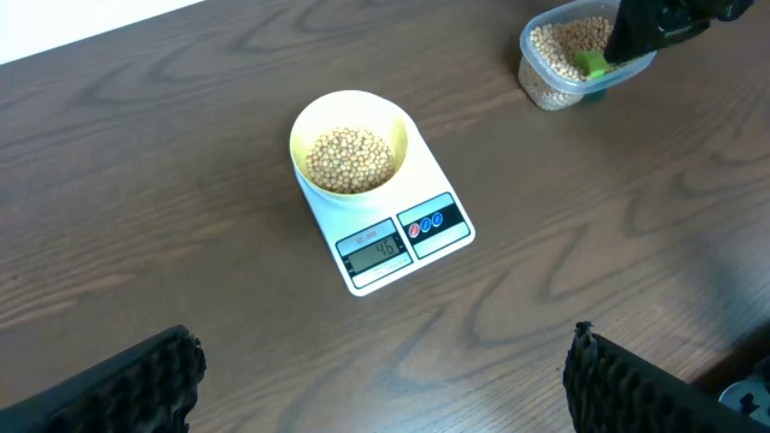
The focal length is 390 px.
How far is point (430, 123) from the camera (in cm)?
49.7
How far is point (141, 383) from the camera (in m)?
0.076
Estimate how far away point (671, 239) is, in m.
0.457
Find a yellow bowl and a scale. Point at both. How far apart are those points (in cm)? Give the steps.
Yellow bowl: at (343, 108), depth ≈ 41.6 cm
Scale: at (394, 227), depth ≈ 42.3 cm
Gap in the image plane ≈ 13.8 cm
Depth gap = 42.3 - 41.6 = 0.7 cm
Total distance = √(gap in the image plane² + depth gap²) = √(13.8² + 0.7²) = 13.8 cm
